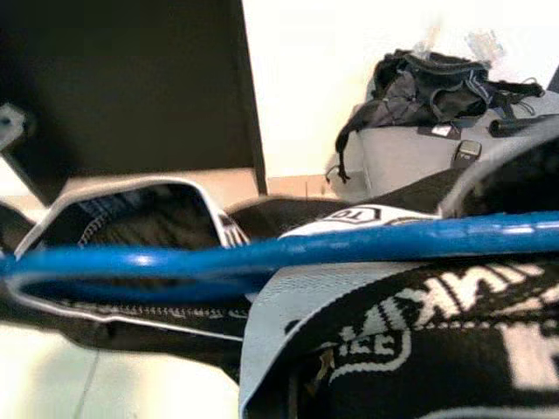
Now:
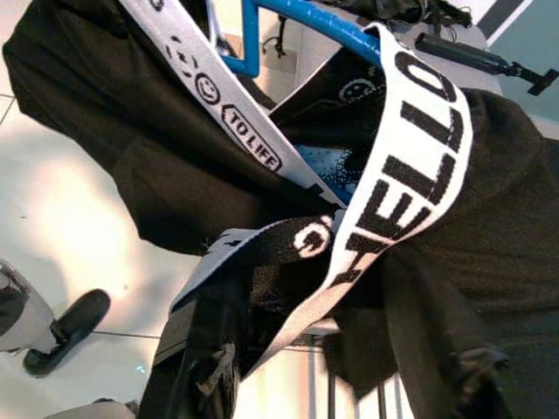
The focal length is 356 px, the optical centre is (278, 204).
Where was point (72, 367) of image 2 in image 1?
out of view
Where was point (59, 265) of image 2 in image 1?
out of view
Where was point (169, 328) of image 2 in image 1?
on the gripper
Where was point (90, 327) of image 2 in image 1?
out of view
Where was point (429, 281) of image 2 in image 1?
on the gripper
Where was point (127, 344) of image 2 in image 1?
out of view
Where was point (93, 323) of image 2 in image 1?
out of view
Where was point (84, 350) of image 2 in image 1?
out of view
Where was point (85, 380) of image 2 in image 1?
out of view
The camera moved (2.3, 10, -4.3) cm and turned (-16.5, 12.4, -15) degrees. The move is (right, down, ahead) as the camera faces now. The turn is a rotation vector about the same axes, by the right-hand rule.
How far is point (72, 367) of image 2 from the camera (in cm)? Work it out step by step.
Same point in image 1: out of view, so can't triangulate
Depth by eye ≈ 68.7 cm
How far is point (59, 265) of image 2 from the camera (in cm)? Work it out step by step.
Same point in image 1: out of view, so can't triangulate
Depth by eye ≈ 76.0 cm
